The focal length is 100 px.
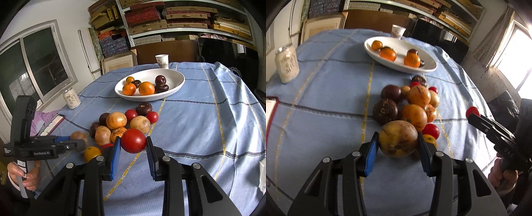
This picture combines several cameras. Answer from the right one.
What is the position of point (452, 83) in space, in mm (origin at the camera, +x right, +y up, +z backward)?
(219, 105, -354)

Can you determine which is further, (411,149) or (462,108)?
(462,108)

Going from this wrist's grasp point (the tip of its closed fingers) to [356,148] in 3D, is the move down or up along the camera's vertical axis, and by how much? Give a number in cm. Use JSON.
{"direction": "down", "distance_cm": 2.0}

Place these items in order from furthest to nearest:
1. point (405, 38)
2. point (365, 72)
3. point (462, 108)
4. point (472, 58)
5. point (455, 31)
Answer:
point (472, 58), point (455, 31), point (405, 38), point (462, 108), point (365, 72)

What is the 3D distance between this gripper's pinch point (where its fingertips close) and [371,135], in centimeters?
4.2

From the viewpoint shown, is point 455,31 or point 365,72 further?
point 455,31

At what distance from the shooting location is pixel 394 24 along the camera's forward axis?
0.95 metres

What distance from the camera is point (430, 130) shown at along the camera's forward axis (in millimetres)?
157

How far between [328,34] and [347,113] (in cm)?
52.9

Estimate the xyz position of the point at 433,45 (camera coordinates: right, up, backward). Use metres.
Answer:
(0.491, 0.883, -1.142)

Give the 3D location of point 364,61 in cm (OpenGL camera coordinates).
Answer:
(-9.3, 13.4, -25.2)

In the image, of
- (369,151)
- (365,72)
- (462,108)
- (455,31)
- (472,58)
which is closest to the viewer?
(369,151)

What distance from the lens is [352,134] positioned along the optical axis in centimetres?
13.8

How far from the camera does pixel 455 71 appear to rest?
457 mm

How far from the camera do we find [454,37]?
102.5 centimetres

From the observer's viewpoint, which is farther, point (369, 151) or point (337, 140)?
point (337, 140)

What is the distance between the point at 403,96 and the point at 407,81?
0.284ft

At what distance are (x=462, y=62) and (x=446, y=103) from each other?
167.8cm

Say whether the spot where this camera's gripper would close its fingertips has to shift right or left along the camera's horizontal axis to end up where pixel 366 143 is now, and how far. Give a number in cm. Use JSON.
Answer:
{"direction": "left", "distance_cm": 3.1}

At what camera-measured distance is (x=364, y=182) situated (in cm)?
10.1

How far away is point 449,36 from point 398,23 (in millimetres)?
730

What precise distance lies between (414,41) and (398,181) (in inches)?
27.10

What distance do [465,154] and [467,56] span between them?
1775 millimetres

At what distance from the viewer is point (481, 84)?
1127mm

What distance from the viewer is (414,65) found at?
25.6 centimetres

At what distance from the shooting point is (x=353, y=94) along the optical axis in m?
0.18

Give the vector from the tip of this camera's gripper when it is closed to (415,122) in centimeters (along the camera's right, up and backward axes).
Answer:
(2.7, 1.5, -1.8)
